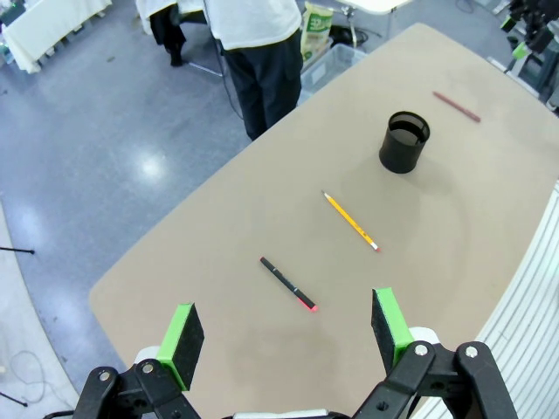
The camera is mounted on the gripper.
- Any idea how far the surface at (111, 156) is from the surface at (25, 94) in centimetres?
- Just about 192.0 centimeters.
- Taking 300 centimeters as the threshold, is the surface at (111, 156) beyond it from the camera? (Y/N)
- N
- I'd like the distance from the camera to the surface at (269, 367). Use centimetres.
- Estimated at 49.7 centimeters.
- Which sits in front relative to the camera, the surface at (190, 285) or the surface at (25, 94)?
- The surface at (190, 285) sits closer.
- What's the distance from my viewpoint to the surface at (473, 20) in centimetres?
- About 226.1 centimeters.
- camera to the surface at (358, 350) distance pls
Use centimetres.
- Depth: 49.4 centimeters.
